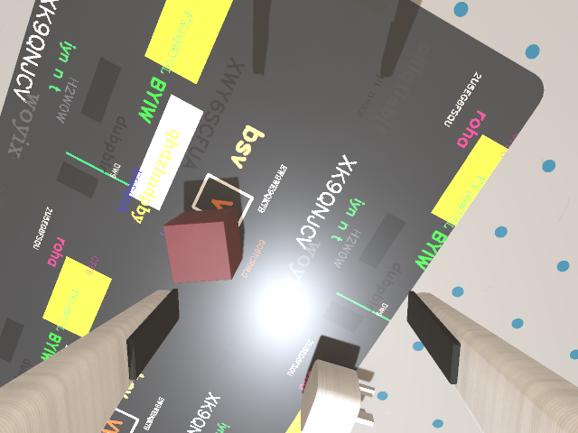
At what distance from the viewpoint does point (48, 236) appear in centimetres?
27.8

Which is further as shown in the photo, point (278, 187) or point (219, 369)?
point (219, 369)

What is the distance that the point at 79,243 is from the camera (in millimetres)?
278

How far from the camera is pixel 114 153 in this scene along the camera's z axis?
259 millimetres

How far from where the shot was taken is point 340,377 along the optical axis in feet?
0.882

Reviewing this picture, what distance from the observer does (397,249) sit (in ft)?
0.869

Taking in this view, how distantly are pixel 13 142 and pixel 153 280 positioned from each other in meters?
0.144

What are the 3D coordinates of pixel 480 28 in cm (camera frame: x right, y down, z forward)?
(12.3, -12.1, 22.7)

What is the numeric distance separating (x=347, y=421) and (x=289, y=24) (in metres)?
0.278

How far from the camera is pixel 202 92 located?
0.806ft

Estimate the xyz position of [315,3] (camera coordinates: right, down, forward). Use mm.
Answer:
(17, -138, 229)

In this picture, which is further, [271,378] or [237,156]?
[271,378]

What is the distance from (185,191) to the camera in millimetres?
263

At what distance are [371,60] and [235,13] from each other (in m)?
0.095

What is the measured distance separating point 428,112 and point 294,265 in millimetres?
145

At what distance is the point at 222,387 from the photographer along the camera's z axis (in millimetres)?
302

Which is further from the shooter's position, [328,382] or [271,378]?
[271,378]
